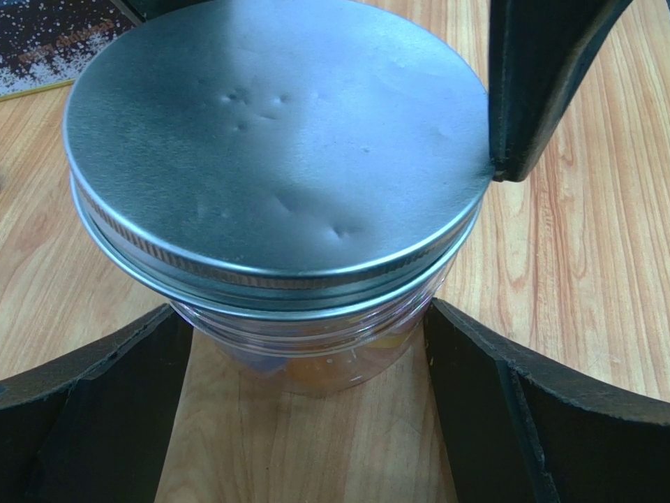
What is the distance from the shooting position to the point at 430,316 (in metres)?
0.143

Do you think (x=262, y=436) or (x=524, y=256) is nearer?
(x=262, y=436)

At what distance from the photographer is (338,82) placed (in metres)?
0.089

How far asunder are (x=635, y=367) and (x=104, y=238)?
0.156 meters

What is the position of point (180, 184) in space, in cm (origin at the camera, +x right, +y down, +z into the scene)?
(-2.5, -1.1, 7.3)

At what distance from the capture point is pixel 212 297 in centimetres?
7.1

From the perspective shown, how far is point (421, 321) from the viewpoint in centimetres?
15.4

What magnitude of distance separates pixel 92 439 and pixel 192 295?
34 mm

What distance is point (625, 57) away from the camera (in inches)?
8.44

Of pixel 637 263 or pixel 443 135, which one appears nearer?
pixel 443 135

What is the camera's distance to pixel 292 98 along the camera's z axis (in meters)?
0.086

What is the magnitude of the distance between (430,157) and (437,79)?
0.071 ft

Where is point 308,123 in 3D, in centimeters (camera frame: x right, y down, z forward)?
(-0.5, -2.3, 8.3)

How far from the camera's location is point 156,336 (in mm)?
110

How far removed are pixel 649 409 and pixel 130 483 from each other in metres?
0.099

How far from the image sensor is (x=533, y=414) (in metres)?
0.078

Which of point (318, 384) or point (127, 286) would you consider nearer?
point (318, 384)
